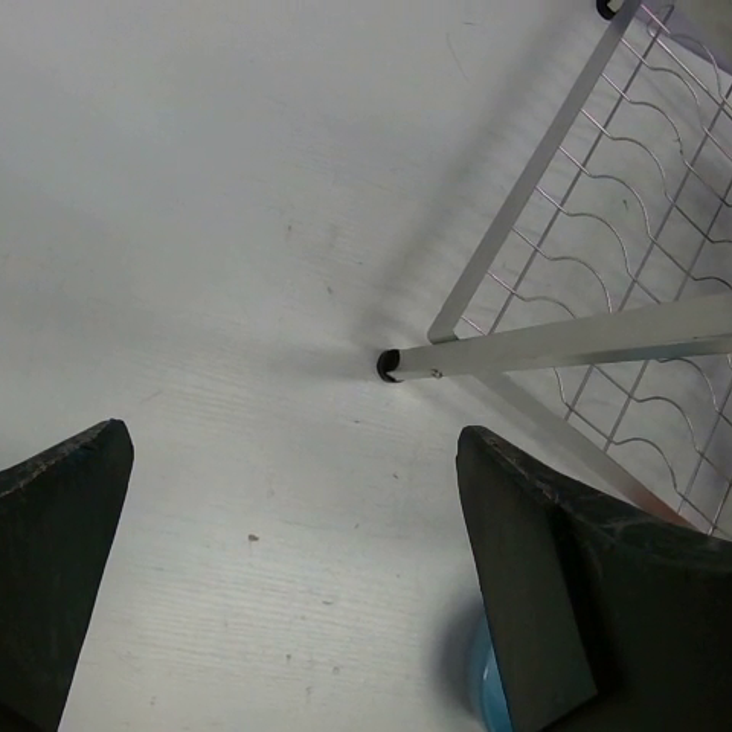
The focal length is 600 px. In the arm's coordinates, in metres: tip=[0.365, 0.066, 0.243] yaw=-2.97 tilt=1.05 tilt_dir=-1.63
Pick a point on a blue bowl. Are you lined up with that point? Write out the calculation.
Blue bowl: at (487, 697)
Going straight down, the gripper lands at: (167, 440)
Error right in the picture ≈ 0.219 m
Error up in the picture ≈ -0.175 m
Picture right, in the arm's axes = (cos(yaw), sin(yaw)) = (cos(-2.97), sin(-2.97)) = (-0.985, -0.171)
Picture up, in the arm's axes = (-sin(yaw), cos(yaw)) = (0.171, -0.985)
Move = error right × picture right + error up × picture up = 0.219 × (-0.985, -0.171) + (-0.175) × (0.171, -0.985) = (-0.246, 0.135) m
New position = tip + move = (0.365, 0.066) + (-0.246, 0.135) = (0.119, 0.201) m
Length of the move = √((-0.246)² + 0.135²) = 0.281 m
Lined up (within 0.02 m)? 0.281 ≥ 0.02, so no
